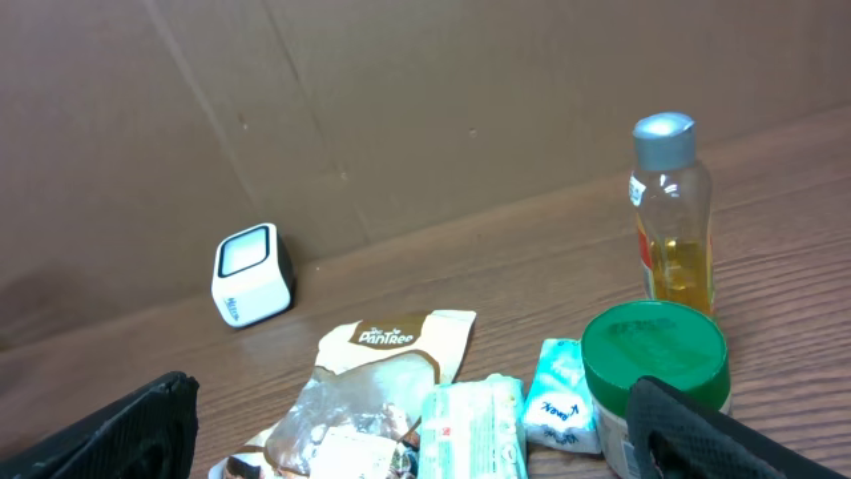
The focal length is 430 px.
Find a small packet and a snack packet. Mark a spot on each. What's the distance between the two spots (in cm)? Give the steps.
Small packet: at (560, 410), depth ~ 26.1 cm
Snack packet: at (386, 358), depth ~ 37.1 cm
Offset across the image ~ 11.5 cm
Depth offset = 37.1 - 26.1 = 11.0 cm
Straight-line distance = sqrt(offset across the image**2 + depth offset**2) = sqrt(11.5**2 + 11.0**2) = 15.9 cm
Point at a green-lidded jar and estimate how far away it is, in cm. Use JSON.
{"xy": [652, 338], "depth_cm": 21.4}
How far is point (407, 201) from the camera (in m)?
0.63
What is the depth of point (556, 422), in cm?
25.8
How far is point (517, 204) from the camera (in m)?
0.61
